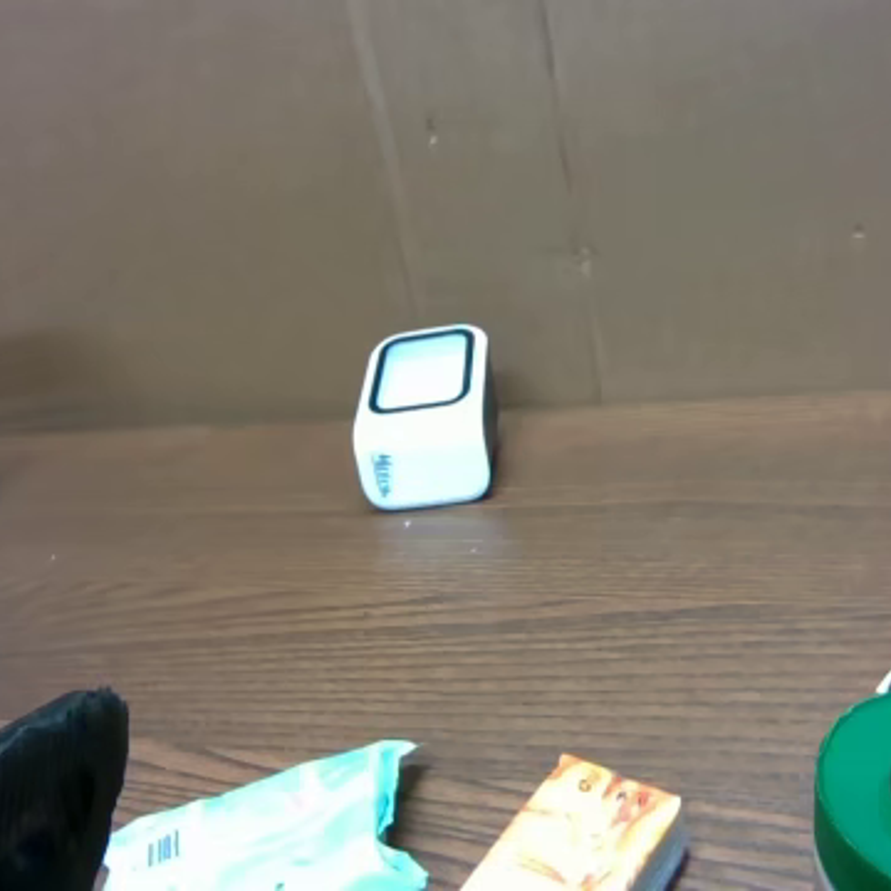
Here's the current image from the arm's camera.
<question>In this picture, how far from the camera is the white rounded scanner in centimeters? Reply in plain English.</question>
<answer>52.8 cm from the camera.</answer>
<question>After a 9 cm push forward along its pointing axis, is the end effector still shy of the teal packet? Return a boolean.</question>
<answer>true</answer>
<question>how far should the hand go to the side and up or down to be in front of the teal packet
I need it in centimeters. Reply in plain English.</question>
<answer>Shift it 8.6 cm to the left and 18.2 cm down.</answer>
